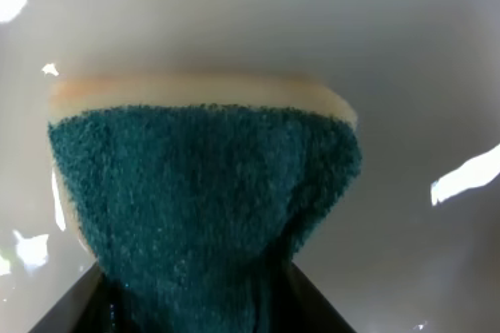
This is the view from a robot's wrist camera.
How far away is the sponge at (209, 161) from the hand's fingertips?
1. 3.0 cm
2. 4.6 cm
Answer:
1. 3.0 cm
